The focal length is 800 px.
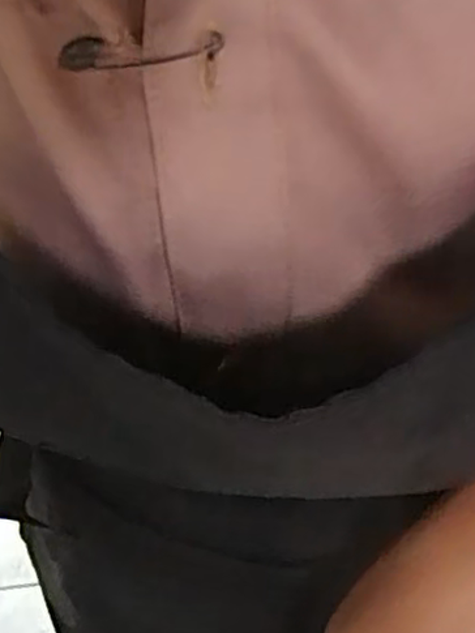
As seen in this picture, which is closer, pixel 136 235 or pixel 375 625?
pixel 136 235

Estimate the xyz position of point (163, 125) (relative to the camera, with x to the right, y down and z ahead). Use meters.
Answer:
(-0.016, -0.042, 0.180)

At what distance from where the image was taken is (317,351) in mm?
222

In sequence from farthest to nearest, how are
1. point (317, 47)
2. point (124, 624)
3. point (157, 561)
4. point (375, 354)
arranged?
point (124, 624) → point (157, 561) → point (375, 354) → point (317, 47)

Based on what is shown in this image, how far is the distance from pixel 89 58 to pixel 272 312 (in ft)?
0.239

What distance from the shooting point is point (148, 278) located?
0.202m

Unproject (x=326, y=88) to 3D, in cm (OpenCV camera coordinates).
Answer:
(2.0, -5.0, 17.7)

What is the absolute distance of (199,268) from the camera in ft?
0.639

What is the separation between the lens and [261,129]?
182 millimetres

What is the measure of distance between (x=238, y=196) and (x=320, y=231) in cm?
2.2

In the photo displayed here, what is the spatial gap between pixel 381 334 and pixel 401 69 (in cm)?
7.7

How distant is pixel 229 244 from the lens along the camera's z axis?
0.631 feet

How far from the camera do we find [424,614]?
10.81 inches

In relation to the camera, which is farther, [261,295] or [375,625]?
[375,625]

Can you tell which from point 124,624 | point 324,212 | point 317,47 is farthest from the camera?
point 124,624

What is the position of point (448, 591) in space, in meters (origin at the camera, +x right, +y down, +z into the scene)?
(0.073, 0.096, 0.273)

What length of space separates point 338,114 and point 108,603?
0.357m

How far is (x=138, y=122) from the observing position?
187 mm

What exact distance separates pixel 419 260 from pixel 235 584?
0.715 feet

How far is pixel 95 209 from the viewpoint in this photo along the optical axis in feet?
0.619

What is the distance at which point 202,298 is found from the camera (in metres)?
0.200

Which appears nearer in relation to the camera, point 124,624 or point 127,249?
point 127,249
